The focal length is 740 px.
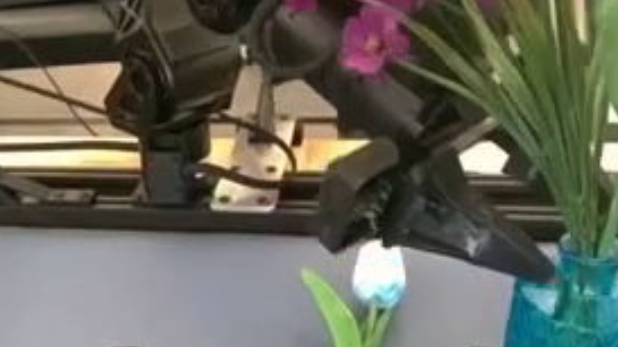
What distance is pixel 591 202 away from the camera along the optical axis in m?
0.331

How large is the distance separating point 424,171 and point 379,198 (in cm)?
2.4

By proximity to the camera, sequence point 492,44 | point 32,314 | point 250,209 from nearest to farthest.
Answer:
point 492,44, point 32,314, point 250,209

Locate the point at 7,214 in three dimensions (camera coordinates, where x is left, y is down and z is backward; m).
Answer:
(0.245, 0.033, -0.573)

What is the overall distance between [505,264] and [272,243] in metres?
0.231

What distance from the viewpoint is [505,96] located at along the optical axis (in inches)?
12.55

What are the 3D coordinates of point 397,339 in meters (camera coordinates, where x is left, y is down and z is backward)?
(-0.055, 0.104, -0.457)

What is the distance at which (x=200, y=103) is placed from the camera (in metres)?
0.543

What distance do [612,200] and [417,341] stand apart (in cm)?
17.6

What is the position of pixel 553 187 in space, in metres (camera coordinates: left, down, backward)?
(-0.108, 0.007, -0.337)

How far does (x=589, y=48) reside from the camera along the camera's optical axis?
0.967ft

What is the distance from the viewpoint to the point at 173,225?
568mm

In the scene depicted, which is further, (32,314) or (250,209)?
(250,209)

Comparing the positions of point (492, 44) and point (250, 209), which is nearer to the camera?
point (492, 44)

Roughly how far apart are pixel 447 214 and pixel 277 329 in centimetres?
15.6

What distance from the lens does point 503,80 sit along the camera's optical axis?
30.9 cm

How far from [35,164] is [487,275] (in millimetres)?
391

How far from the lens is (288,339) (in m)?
0.457

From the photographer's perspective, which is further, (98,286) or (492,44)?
(98,286)

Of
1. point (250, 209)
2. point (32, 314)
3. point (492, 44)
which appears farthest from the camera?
point (250, 209)

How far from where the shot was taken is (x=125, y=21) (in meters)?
0.525

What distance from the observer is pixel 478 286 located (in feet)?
1.662

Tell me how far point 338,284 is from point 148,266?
0.141m
